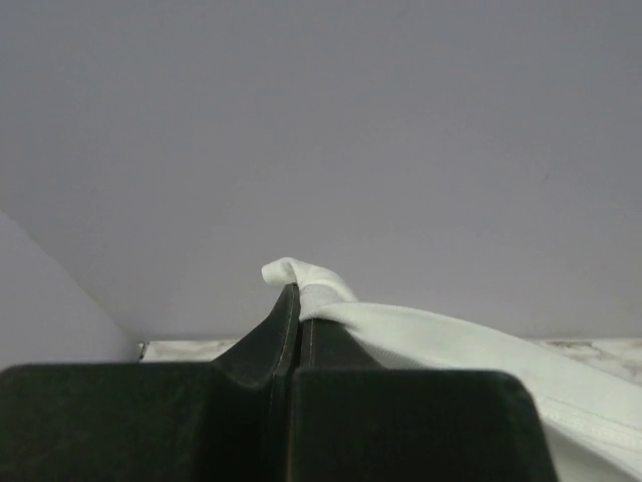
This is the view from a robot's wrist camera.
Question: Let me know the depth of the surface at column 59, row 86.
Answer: 37.7 centimeters

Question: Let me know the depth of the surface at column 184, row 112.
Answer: 38.9 centimeters

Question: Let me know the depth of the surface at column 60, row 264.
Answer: 58.7 centimeters

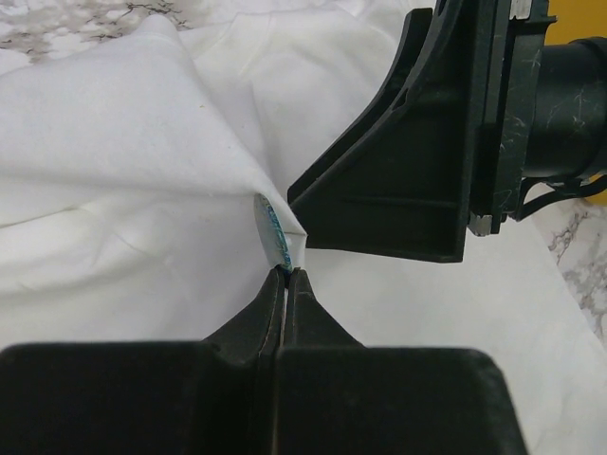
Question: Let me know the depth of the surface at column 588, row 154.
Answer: 14.8 centimeters

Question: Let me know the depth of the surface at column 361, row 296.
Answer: 29.5 centimeters

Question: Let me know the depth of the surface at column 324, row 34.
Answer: 32.6 centimeters

